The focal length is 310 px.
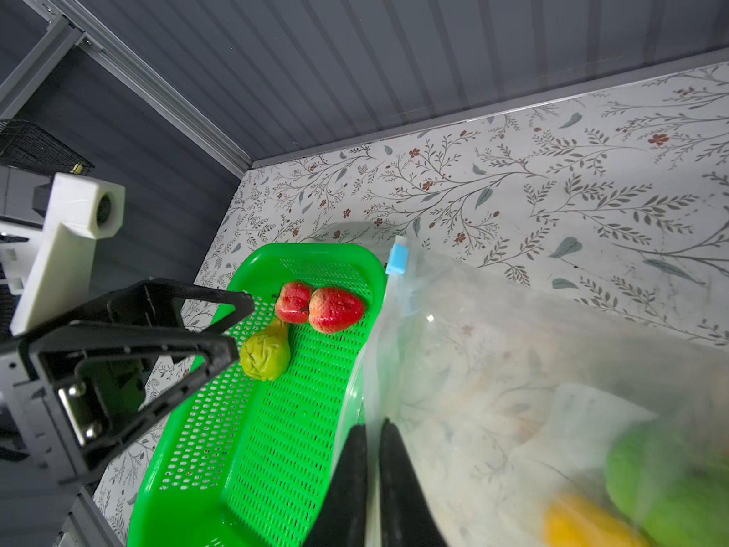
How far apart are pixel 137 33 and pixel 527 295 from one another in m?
0.778

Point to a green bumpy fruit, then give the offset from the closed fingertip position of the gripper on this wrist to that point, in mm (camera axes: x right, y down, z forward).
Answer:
(264,355), offset (-135, 54, 324)

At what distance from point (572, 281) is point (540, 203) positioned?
0.317 ft

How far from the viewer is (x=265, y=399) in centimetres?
45.5

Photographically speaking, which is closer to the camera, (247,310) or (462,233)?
(247,310)

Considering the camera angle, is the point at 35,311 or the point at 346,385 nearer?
the point at 35,311

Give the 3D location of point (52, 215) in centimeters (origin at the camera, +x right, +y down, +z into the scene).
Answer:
(-16.4, -2.9, 16.7)

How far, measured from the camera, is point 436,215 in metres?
0.426

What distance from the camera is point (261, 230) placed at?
652 millimetres

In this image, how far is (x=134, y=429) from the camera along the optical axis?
0.533 ft

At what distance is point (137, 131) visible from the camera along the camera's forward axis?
661 millimetres

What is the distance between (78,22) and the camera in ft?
1.829

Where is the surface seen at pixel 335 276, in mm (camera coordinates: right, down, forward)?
(-39, 4, 413)

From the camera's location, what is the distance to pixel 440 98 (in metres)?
0.498

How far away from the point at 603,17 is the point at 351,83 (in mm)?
354

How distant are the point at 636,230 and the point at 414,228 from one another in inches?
9.65

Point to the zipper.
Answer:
(396, 259)

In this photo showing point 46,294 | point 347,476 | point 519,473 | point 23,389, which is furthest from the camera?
point 519,473

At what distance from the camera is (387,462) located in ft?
0.248
